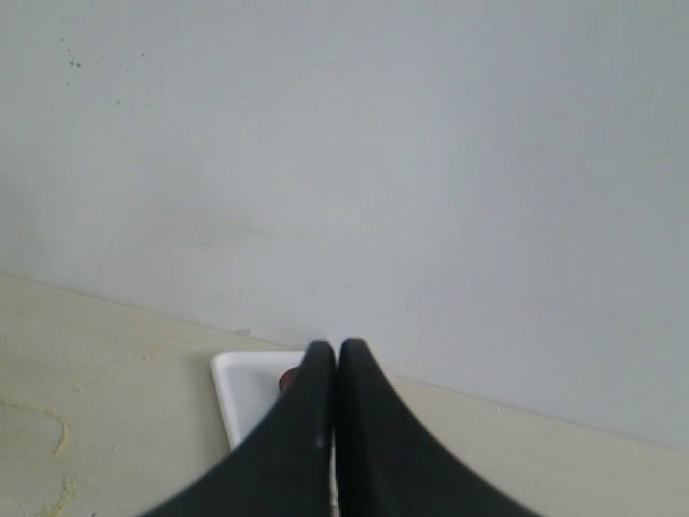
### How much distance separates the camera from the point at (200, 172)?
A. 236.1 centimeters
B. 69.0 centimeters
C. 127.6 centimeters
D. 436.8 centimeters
B

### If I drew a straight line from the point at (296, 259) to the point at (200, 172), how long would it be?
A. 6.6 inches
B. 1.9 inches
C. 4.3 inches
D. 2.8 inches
A

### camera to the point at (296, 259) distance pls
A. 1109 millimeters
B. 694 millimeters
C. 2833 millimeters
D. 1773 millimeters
B

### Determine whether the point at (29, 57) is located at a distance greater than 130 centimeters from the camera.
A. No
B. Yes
A

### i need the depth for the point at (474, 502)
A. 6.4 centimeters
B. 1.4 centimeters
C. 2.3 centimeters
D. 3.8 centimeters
A

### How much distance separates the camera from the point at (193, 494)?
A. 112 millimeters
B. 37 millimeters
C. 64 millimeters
C

